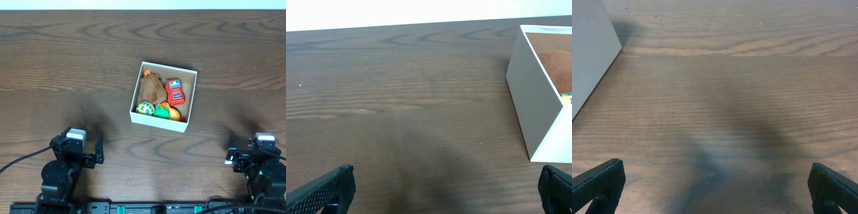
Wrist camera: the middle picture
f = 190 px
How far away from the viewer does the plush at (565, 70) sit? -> Depth: 0.240 m.
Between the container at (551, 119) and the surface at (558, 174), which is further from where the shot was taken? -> The container at (551, 119) is further.
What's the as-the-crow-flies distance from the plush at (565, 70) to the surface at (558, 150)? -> Roughly 0.106 m.
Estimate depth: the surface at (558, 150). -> Looks like 0.216 m.
